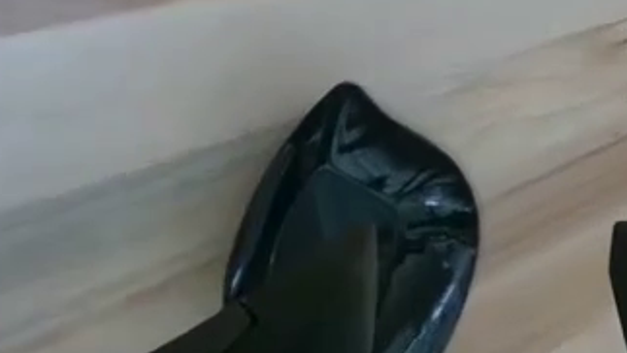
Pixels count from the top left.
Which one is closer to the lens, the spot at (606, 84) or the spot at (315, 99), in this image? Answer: the spot at (315, 99)
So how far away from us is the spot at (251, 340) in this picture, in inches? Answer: approx. 2.7 inches
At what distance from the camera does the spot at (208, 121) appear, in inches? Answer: approx. 8.0 inches
